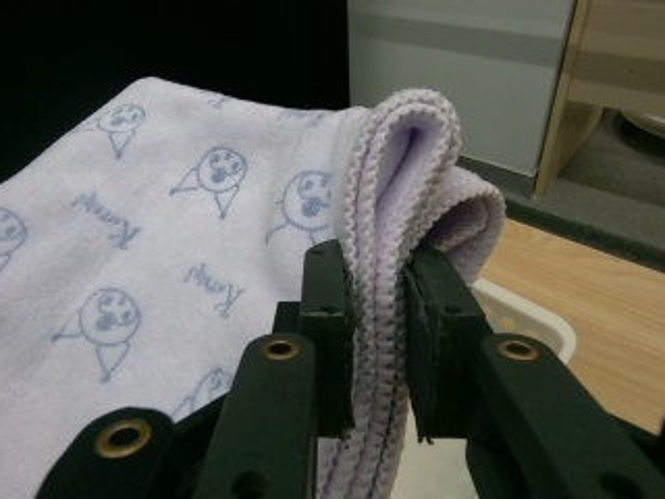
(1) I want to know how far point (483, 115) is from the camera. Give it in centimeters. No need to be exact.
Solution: 137 cm.
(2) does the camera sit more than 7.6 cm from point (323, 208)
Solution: Yes.
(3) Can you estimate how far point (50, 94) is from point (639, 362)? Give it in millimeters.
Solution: 963 mm.
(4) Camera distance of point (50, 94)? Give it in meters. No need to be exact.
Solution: 0.82 m.
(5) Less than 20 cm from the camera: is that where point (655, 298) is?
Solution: No.
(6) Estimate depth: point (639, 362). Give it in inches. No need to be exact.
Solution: 12 in.
